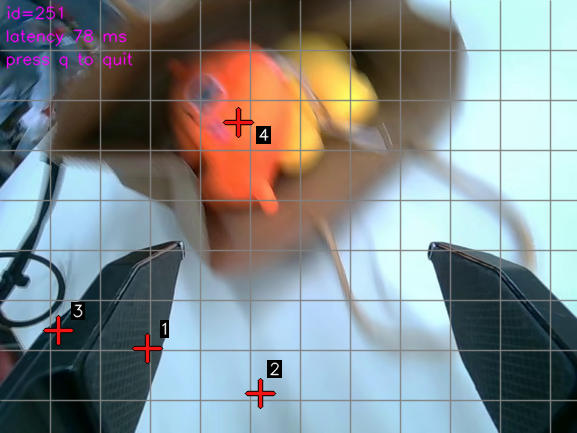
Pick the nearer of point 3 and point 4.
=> point 3
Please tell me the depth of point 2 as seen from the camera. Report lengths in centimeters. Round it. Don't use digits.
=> twenty centimetres
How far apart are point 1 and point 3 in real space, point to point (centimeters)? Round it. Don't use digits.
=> two centimetres
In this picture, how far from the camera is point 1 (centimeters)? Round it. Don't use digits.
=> eight centimetres
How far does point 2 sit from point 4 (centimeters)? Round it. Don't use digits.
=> fifteen centimetres
